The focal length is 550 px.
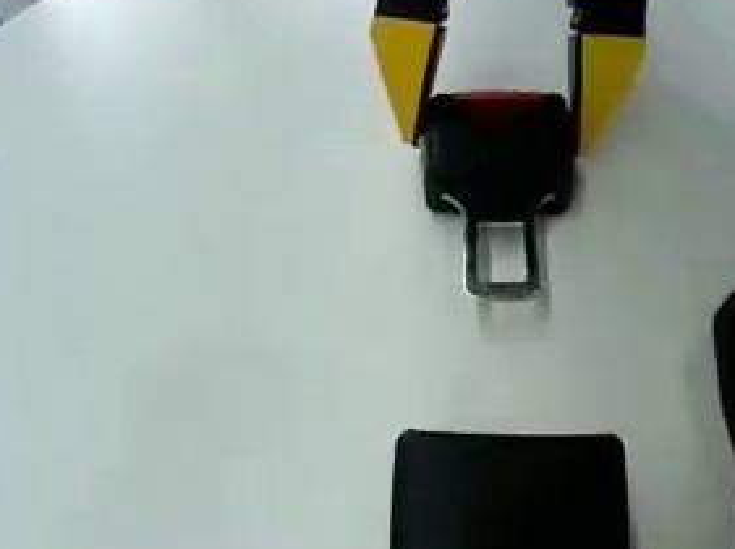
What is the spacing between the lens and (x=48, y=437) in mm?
171

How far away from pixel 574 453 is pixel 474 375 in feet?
0.159

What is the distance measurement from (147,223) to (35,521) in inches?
4.75

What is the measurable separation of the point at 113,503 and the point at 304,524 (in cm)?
6.6

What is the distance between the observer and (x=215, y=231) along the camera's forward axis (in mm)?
206

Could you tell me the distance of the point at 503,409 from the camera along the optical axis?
143 millimetres

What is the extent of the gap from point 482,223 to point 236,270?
84 millimetres

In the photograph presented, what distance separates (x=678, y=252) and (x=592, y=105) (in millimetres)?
59

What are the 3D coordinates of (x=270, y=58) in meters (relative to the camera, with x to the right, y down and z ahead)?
(-0.055, -0.116, 0.278)

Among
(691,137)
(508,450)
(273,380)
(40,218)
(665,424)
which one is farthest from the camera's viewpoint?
(40,218)

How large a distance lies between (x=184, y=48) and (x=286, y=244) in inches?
7.96

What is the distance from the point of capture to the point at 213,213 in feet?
0.696

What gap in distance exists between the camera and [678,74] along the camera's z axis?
0.223 metres

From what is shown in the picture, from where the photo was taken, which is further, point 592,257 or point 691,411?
point 592,257

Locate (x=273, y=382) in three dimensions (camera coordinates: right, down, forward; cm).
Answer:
(-2.9, 3.1, 16.2)

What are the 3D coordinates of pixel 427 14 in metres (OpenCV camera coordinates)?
(0.015, -0.089, 0.173)

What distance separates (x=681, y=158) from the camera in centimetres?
18.9

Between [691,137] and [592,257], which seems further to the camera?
[691,137]

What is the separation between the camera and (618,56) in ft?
0.537

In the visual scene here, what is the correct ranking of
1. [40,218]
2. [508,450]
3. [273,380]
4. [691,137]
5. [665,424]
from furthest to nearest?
[40,218] → [691,137] → [273,380] → [665,424] → [508,450]

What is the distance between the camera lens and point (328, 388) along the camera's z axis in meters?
0.157

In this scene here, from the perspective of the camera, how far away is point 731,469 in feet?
0.390
